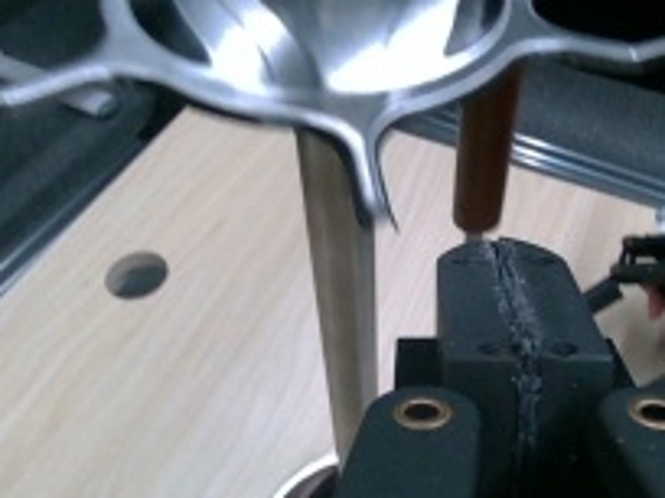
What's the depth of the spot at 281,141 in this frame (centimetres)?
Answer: I'd estimate 70.1 centimetres.
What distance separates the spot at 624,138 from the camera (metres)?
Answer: 1.586 metres or so.
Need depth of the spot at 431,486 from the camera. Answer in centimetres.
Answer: Around 6.1 centimetres.
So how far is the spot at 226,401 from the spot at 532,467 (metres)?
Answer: Close to 0.461 metres.
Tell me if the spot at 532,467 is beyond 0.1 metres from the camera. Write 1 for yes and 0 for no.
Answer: 0
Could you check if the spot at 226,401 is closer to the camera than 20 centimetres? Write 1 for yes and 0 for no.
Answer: 0
